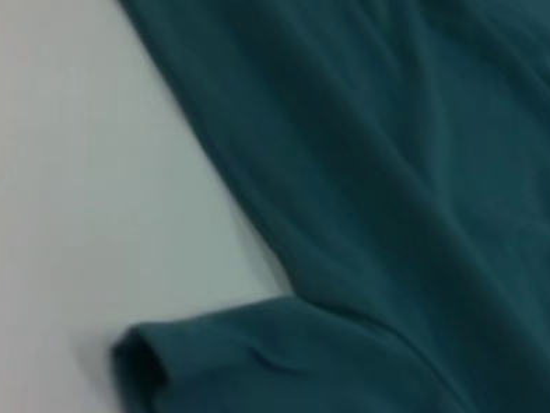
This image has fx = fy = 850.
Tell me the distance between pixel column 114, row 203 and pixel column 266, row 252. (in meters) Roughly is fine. 0.05 meters
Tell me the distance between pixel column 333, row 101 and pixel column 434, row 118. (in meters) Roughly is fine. 0.08 meters
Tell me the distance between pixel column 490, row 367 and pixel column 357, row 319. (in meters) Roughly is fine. 0.05 meters
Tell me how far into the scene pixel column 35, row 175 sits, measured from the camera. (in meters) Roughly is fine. 0.26 meters
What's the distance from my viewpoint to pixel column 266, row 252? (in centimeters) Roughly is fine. 28 centimeters
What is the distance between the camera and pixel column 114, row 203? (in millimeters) 266 millimeters
